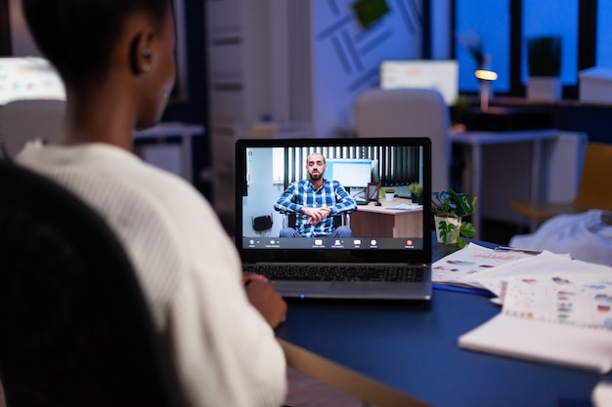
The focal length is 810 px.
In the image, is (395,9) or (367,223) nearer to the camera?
(367,223)

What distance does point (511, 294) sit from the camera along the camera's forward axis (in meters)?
1.40

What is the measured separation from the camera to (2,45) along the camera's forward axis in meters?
5.50

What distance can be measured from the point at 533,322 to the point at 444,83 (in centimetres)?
410

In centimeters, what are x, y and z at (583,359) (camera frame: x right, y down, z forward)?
(37, 21, 110)

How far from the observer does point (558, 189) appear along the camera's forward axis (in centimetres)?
485

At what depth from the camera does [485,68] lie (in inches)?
205

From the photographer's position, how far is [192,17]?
6262 millimetres

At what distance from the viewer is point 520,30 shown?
513cm

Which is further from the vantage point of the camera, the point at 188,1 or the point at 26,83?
the point at 188,1

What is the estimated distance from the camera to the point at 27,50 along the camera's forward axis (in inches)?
214

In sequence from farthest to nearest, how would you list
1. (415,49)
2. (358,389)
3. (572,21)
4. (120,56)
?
(415,49), (572,21), (358,389), (120,56)

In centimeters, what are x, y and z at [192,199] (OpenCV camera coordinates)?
(-12, 0, 88)

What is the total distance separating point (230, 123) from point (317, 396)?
11.7ft

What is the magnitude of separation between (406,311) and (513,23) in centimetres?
415

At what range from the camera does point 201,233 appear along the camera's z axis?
0.87m

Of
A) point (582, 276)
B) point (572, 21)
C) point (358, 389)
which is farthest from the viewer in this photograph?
point (572, 21)

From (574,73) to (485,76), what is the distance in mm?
522

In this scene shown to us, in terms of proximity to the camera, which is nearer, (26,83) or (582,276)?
(582,276)

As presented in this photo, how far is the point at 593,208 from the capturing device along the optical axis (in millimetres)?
3795

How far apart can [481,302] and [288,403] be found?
1388mm

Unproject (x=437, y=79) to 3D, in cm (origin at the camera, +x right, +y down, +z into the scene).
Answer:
(84, -80, 521)

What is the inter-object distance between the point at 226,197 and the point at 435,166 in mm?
2385
